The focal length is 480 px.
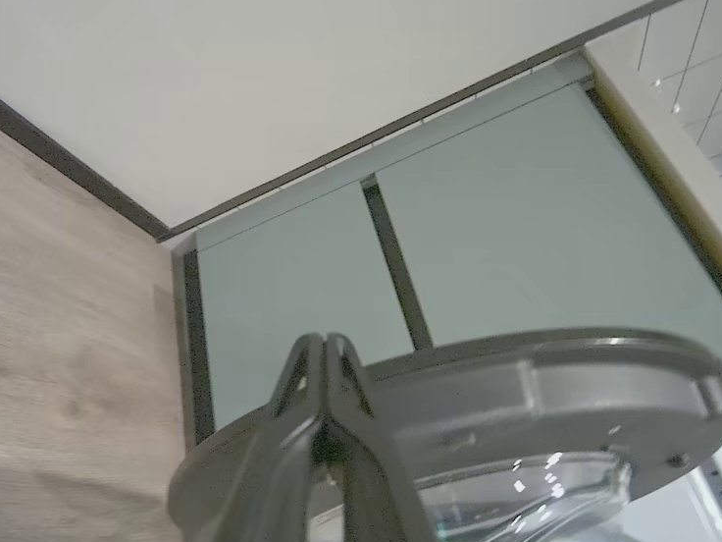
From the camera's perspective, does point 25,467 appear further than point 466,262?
No

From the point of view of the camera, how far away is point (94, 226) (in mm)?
869

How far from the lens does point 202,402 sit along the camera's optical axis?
889mm

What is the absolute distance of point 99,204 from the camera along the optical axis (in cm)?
91.4

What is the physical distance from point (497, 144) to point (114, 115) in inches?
27.99

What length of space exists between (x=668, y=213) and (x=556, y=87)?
0.33 meters

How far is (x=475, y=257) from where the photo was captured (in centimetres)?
83.7

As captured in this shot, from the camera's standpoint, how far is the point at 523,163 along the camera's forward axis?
0.89m

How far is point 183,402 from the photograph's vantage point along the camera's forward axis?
2.860 feet

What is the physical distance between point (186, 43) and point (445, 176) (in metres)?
0.52

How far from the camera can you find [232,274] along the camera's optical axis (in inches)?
39.49

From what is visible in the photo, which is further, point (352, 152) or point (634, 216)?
point (352, 152)

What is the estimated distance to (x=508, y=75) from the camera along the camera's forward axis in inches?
38.06

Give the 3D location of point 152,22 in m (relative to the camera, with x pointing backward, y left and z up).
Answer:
(-0.732, 0.328, 0.393)

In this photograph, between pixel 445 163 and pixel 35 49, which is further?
pixel 445 163

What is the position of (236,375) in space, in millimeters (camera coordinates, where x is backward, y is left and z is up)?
(-885, 233, -198)

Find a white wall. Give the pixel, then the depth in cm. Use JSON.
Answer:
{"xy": [189, 32], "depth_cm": 76.1}

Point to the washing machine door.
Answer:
(563, 395)

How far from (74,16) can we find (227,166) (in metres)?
0.37
